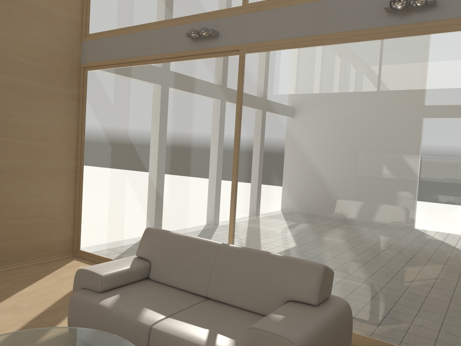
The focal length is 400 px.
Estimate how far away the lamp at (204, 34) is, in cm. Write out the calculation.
Opposite edges: (185, 35), (218, 31)
Real span: about 35.3 cm
Span in the image = sqrt((218 - 185)^2 + (35 - 31)^2) = 33 px
Distance from the camera = focal length * real span / span in the image = 400 * 35.3 / 33 = 427.9 cm
